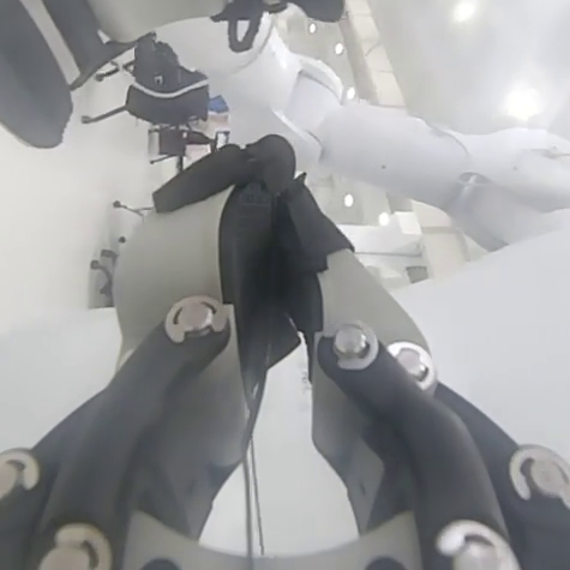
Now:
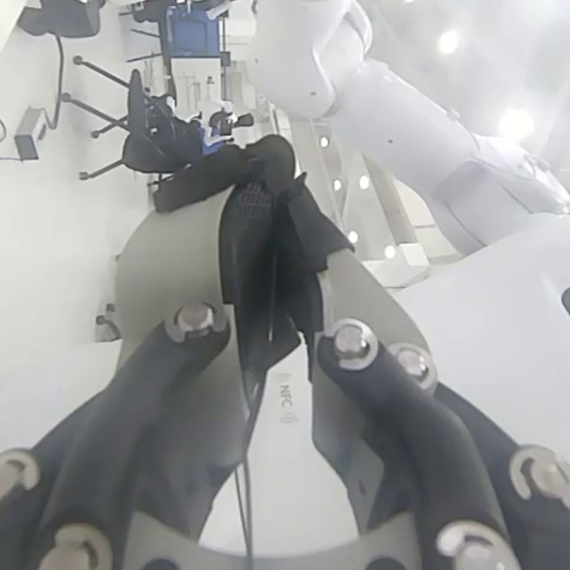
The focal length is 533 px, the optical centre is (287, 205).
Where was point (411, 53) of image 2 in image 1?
[424, 19]
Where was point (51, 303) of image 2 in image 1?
[46, 247]
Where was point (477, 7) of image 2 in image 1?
out of view
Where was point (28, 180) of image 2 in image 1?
hidden
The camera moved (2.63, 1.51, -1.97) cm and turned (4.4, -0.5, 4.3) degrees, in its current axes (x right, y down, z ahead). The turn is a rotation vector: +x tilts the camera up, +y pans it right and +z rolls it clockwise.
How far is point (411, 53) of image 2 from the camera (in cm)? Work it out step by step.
In image 1: (424, 19)
Lens distortion: small
Without the rotation = (424, 19) rotated by (-4.4, 0.5, -4.3) degrees = (413, 54)
Shift in x = 413 - 411 = 2 px, too small to triangulate
Depth ~ 620.4 cm
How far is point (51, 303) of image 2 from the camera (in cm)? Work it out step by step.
In image 1: (46, 247)
Lens distortion: small
Without the rotation = (46, 247) rotated by (-4.4, 0.5, -4.3) degrees = (55, 306)
Shift in x = 55 - 51 = 4 px, too small to triangulate
Depth ~ 267.0 cm
